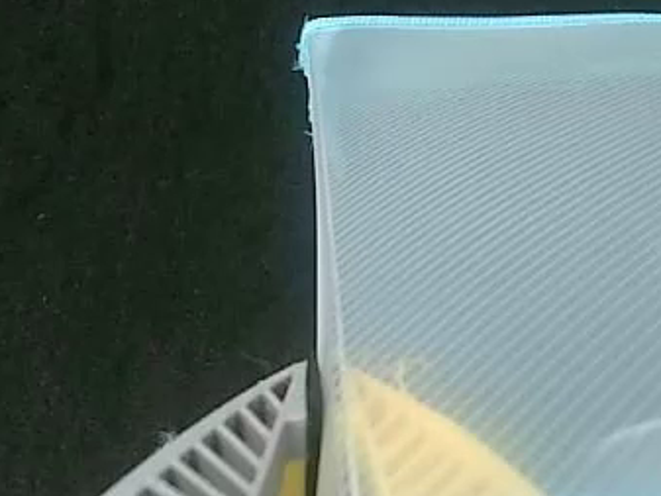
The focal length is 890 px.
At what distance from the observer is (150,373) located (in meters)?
0.247

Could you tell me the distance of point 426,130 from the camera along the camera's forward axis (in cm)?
25.0

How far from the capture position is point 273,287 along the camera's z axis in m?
0.252

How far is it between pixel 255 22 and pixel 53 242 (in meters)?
0.087

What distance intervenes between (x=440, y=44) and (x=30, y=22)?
0.397 ft

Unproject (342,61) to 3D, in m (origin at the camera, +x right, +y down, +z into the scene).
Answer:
(0.004, -0.056, 0.268)

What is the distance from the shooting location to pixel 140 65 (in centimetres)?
26.9

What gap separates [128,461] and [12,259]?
0.214ft

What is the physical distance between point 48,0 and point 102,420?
0.125 m

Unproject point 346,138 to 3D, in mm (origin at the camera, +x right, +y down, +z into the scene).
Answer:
(5, -31, 253)

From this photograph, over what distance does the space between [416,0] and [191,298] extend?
112mm

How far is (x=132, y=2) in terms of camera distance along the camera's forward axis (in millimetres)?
274

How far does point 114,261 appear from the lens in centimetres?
25.5

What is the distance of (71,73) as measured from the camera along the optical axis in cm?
27.0

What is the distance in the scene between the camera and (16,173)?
26.3 cm

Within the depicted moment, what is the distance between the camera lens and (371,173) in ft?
0.804

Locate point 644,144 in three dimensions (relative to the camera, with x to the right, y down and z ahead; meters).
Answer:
(0.089, -0.029, 0.246)

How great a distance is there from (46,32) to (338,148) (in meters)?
0.094
